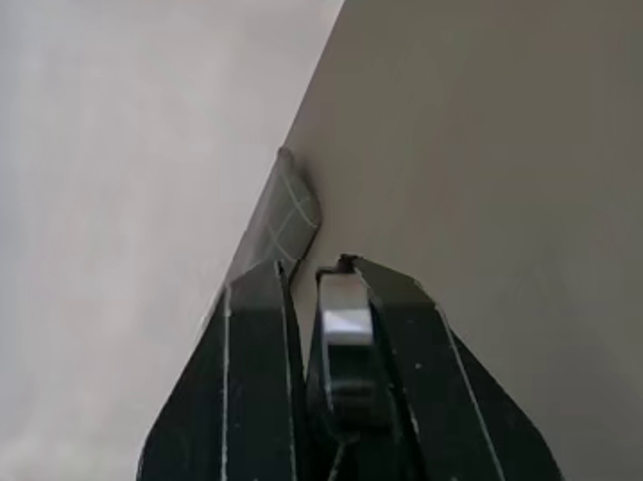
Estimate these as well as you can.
From the viewpoint of this photo, the surface at (565, 240) is 31.4 centimeters away.
In this photo, of the surface at (162, 92) and the surface at (237, 413), the more distant one is the surface at (162, 92).
In the depth comparison of the surface at (77, 151) and the surface at (445, 408), the closer one is the surface at (445, 408).
The camera depth at the surface at (409, 326) is 7.6 centimeters.
The image puts the surface at (536, 476) at a depth of 6.4 centimeters.
The distance separating the surface at (536, 476) and the surface at (77, 151) is roughly 100.0 centimeters.
